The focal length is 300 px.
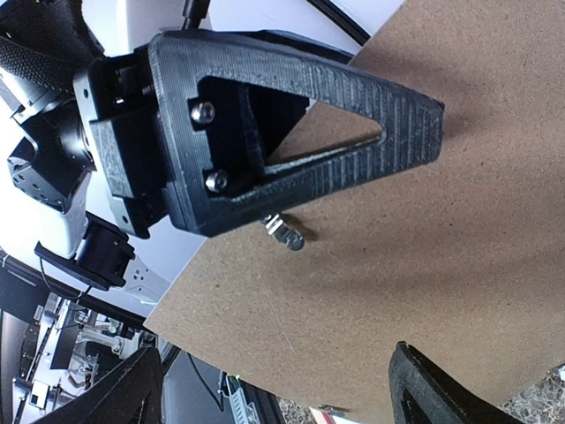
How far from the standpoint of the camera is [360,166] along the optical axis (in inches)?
3.08

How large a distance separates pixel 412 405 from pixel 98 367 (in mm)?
3561

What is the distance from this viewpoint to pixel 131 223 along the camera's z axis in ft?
0.320

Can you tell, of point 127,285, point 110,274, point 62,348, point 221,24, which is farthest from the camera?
point 62,348

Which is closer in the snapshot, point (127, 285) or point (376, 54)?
point (376, 54)

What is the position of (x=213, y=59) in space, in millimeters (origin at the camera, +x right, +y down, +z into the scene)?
(-16, -40, 72)

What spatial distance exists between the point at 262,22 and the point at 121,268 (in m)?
0.616

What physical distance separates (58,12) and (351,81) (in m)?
0.144

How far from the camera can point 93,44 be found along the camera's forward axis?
0.123 meters

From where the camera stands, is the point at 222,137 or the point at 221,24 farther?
the point at 221,24

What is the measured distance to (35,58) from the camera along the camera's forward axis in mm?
100

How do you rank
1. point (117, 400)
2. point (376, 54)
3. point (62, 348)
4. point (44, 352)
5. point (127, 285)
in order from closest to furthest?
point (117, 400), point (376, 54), point (127, 285), point (62, 348), point (44, 352)

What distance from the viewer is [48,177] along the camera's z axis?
0.521 ft

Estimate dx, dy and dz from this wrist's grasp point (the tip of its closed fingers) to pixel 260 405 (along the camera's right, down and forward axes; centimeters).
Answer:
(-2.5, 29.0, 36.8)

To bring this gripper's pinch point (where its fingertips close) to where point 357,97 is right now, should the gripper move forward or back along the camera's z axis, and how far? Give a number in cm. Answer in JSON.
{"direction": "back", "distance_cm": 2.4}

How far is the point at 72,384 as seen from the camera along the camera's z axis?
101.00 inches

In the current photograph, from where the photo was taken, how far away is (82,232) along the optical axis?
34.7 centimetres

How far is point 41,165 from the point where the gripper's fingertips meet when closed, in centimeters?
18.1

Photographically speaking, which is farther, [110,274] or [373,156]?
[110,274]

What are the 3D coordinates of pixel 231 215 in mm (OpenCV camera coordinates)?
(-14, 1, 95)

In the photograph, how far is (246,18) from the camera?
0.613 meters

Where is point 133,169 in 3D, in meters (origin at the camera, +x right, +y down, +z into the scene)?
(-0.046, -0.014, 0.090)

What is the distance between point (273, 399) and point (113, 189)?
0.485 metres

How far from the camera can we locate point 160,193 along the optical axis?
0.339 ft

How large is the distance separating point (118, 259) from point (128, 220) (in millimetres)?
361

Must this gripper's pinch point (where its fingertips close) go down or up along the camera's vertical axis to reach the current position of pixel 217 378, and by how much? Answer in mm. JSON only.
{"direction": "down", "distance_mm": 327}

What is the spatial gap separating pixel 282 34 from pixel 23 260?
3.075ft
